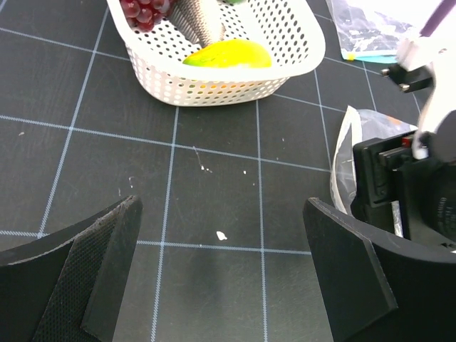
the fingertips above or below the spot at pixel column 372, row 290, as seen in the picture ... above
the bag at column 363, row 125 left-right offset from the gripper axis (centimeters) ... 18.7 to the right
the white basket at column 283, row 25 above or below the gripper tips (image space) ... above
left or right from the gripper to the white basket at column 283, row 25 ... right
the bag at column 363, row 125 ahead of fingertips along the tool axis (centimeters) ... 20.5
